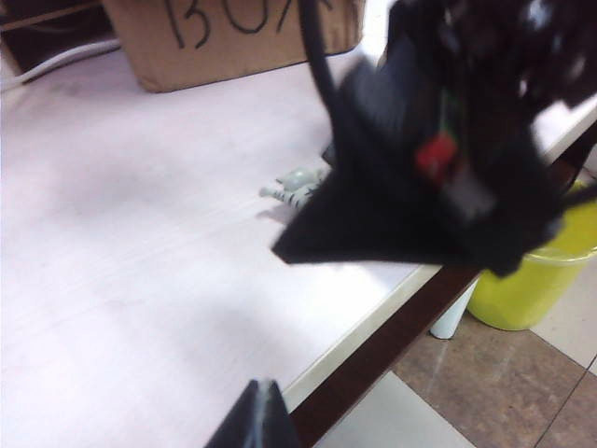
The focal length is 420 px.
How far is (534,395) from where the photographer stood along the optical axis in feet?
2.954

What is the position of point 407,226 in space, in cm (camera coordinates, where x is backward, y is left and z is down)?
(-12.5, -3.0, 0.0)

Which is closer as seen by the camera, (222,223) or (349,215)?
(349,215)

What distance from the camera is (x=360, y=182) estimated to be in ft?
0.419

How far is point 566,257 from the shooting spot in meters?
0.844

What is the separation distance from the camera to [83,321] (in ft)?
0.652

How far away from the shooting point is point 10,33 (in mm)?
331

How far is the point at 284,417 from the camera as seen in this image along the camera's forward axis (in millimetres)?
82

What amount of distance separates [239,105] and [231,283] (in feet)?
0.517

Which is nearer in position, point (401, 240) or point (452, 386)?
point (401, 240)

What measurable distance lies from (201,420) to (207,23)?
0.264 meters

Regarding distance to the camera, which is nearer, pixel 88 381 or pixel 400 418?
pixel 88 381

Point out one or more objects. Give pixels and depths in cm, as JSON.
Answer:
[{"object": "doll", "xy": [297, 187], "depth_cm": 22.9}]

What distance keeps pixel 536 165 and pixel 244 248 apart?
0.526 ft

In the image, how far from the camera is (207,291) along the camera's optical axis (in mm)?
206

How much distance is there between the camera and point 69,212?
0.248m

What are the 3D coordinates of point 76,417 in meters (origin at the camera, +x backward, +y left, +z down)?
(-0.169, 0.091, 0.077)

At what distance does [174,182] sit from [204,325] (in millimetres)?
104
